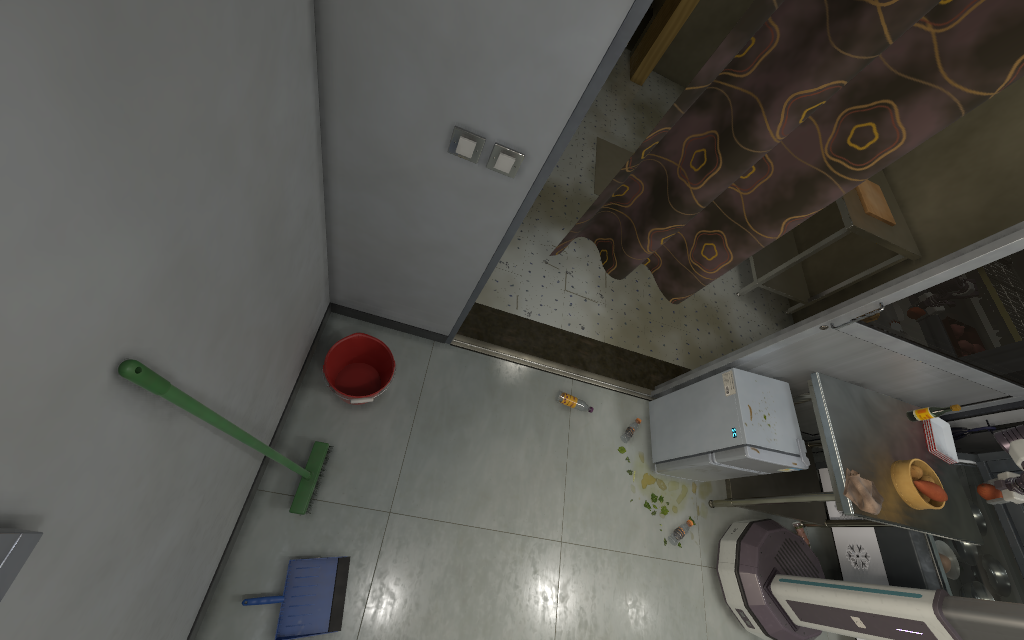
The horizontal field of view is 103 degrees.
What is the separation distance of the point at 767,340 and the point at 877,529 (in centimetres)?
135.8

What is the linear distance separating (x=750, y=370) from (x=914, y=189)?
6.694 feet

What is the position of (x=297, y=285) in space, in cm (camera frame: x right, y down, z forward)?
(-70.6, -11.4, 134.6)

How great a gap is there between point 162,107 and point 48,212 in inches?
7.71

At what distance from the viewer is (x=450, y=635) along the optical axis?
164.3cm

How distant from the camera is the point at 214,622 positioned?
1.424m

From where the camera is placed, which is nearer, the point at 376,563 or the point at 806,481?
the point at 376,563

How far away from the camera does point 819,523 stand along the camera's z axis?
233.8 cm

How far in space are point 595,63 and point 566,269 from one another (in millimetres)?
1860

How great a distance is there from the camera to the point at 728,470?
1992 mm

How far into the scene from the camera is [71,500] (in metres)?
0.573

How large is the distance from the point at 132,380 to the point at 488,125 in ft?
2.876

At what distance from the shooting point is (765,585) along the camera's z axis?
1.939 m

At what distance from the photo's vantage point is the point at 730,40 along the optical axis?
1.006 meters

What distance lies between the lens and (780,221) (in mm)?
1454

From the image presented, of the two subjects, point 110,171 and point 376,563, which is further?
point 376,563

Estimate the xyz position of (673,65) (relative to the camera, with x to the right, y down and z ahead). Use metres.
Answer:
(1.690, -2.662, 4.280)

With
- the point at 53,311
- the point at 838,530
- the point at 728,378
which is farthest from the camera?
the point at 838,530

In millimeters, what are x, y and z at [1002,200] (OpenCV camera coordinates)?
(2773, -676, 2313)

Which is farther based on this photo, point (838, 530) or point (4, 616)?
point (838, 530)

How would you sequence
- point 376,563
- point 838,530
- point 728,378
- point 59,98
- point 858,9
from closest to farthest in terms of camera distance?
1. point 59,98
2. point 858,9
3. point 376,563
4. point 728,378
5. point 838,530

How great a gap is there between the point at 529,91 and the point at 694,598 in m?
2.395

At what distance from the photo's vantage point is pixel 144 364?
2.119 feet
